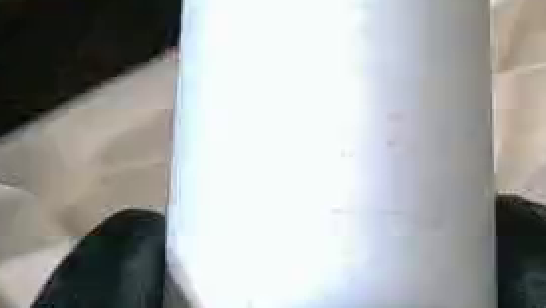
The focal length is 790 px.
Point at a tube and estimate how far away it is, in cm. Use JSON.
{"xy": [334, 136], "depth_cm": 8.5}
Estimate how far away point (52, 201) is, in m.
0.367
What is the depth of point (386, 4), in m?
0.089
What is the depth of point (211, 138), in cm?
9.0
